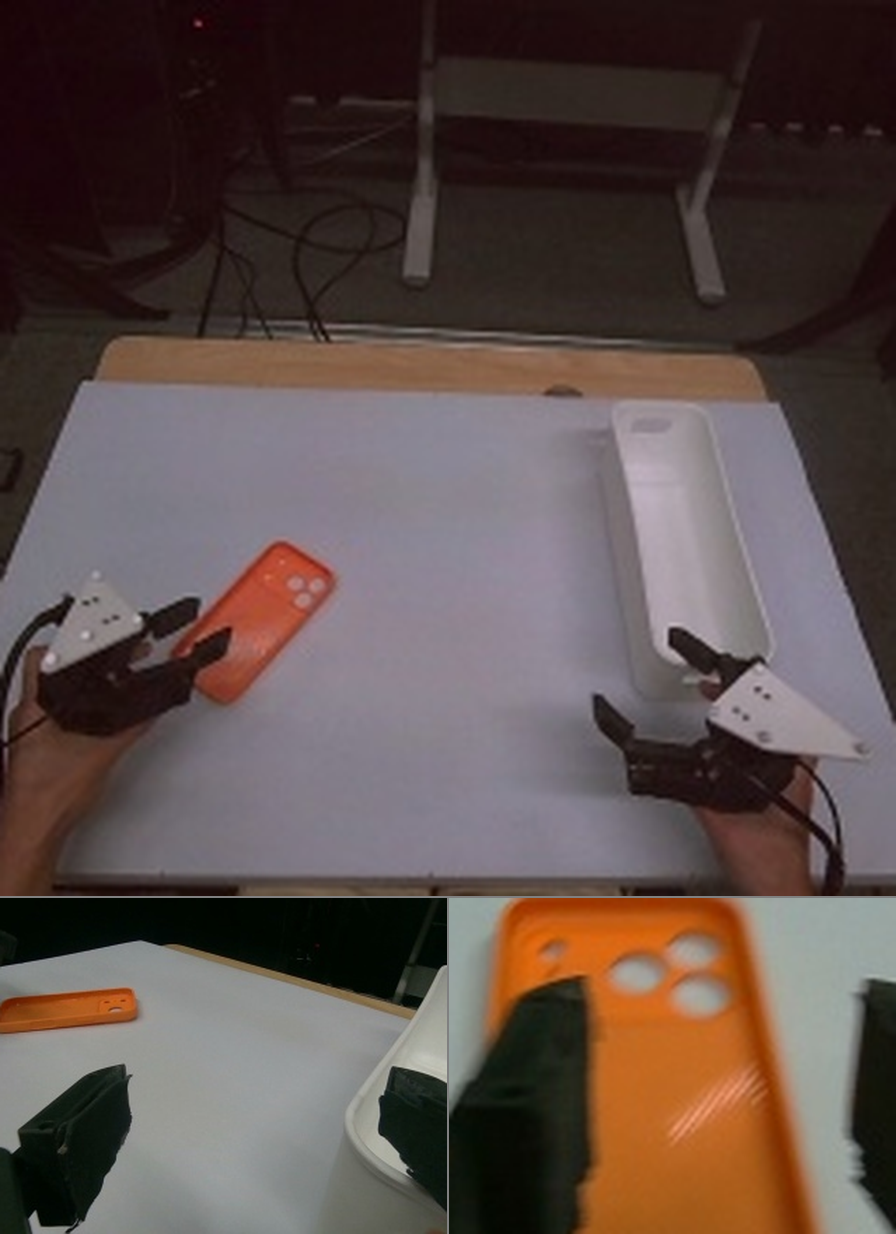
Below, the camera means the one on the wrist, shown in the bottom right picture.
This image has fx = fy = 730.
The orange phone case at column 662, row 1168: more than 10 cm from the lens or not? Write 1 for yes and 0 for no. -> 1
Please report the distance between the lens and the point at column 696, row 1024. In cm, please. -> around 20.9 cm
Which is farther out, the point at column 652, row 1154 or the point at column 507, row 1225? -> the point at column 652, row 1154
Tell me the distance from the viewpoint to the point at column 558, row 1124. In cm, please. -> around 8.3 cm
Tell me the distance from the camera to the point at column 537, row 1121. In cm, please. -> around 7.6 cm
